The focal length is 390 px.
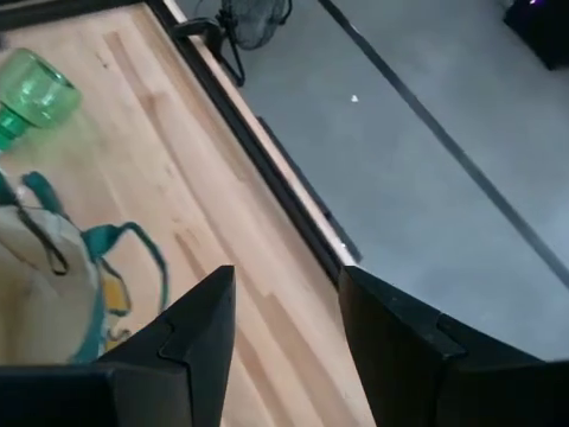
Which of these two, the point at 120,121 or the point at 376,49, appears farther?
the point at 376,49

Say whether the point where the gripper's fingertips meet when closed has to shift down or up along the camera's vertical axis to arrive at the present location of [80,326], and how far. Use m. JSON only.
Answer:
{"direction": "down", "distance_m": 0.090}

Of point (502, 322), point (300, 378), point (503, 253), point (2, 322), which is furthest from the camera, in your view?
point (503, 253)

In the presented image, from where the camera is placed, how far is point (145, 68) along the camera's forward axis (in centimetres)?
56.1

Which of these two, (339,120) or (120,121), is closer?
(120,121)

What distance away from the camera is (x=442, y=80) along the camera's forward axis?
2101 mm

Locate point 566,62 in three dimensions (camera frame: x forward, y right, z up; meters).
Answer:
(2.335, 1.627, 0.878)

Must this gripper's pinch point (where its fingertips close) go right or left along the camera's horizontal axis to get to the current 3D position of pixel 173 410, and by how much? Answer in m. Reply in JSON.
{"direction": "left", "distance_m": 0.017}

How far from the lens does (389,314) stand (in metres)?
0.077

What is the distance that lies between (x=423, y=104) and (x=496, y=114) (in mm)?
416

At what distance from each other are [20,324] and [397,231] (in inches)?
56.33

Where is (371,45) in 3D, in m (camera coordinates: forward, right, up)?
(2.090, 0.462, 0.899)

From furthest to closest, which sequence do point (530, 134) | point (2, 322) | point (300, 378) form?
point (530, 134) → point (300, 378) → point (2, 322)

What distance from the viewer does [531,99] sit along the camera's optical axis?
86.96 inches

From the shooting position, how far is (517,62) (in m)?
2.336

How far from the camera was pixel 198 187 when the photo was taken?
0.493 meters

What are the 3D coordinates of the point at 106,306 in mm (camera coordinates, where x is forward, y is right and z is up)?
(281, -135, -71)

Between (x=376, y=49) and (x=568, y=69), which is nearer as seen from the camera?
(x=376, y=49)

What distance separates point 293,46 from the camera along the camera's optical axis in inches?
76.55

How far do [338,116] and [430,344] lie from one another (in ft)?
5.957

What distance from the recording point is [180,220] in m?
0.467

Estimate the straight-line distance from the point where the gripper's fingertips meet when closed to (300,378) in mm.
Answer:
350

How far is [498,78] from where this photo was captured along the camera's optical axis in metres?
2.223

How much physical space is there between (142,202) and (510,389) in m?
0.466

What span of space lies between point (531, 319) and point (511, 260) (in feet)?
0.805

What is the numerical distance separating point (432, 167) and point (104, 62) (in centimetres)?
156.5

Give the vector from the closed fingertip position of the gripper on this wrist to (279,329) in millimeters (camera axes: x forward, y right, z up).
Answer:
(328, -10, -113)
